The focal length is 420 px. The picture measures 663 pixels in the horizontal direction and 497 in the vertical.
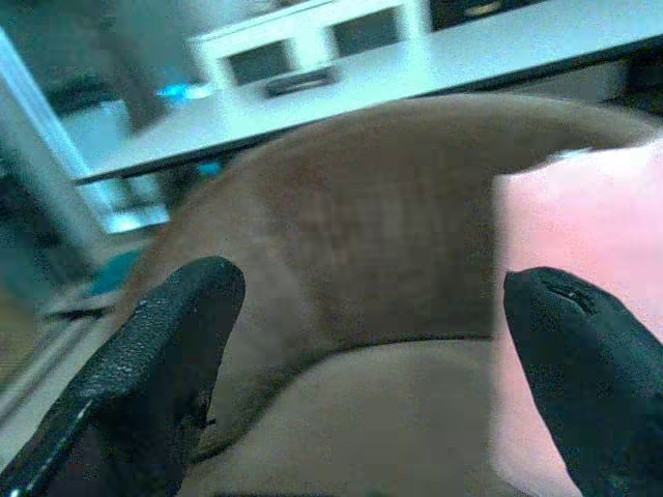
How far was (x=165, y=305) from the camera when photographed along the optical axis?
0.072 meters

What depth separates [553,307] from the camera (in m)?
0.081

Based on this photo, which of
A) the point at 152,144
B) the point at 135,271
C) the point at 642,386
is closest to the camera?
the point at 642,386

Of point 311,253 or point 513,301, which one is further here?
point 311,253

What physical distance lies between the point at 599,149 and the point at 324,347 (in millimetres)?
503

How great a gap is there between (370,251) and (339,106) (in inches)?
12.59

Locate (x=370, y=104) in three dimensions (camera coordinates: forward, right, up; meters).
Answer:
(0.773, 0.064, 0.264)

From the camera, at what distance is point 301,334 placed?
70.6 centimetres

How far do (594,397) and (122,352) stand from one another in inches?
2.94

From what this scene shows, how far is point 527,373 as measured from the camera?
0.299 feet

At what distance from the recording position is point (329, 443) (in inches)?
22.84

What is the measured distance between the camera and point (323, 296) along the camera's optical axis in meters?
0.691

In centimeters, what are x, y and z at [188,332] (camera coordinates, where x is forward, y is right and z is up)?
(7.2, -2.5, -1.5)

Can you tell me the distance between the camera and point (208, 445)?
617 mm

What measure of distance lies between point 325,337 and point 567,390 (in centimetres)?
66.4

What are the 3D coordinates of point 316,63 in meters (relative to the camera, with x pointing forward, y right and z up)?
(1.324, -0.060, 0.581)

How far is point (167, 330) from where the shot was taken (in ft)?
0.220

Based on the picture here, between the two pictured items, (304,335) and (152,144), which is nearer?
(304,335)

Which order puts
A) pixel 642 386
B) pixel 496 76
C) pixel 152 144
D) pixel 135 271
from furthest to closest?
pixel 152 144, pixel 496 76, pixel 135 271, pixel 642 386

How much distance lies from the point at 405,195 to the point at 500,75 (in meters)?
0.295

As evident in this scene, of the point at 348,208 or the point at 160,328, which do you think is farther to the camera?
the point at 348,208

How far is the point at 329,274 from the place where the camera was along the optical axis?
26.79 inches

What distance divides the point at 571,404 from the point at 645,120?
0.614 metres
